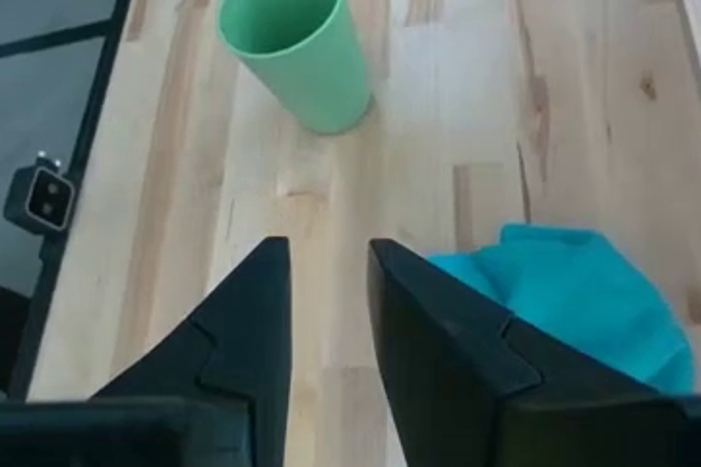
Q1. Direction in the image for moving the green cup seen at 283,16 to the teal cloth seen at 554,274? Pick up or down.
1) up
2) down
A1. 2

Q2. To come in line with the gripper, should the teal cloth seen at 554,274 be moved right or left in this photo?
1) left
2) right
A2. 1

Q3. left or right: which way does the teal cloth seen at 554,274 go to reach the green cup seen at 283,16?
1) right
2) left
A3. 2

